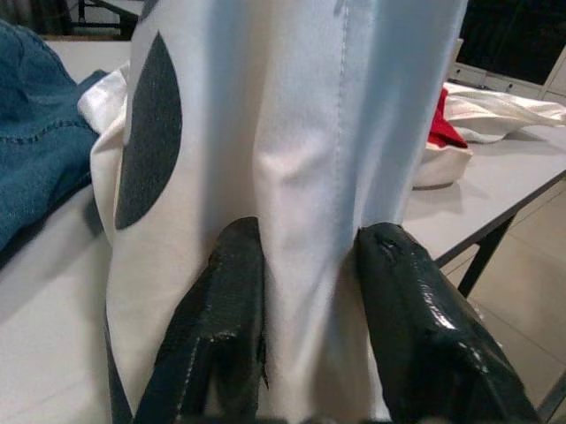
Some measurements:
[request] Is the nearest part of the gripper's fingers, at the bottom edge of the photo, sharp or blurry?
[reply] Somewhat blurry
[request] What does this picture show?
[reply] Two black gripper fingers are around a piece of white fabric with dark markings above a white table, with blue denim on the left and more white and red fabric on the right.
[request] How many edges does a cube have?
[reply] Twelve
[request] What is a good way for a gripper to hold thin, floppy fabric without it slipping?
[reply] Pinch a gathered fold firmly
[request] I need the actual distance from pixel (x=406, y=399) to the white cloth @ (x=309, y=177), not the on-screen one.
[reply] roughly 4.6 cm
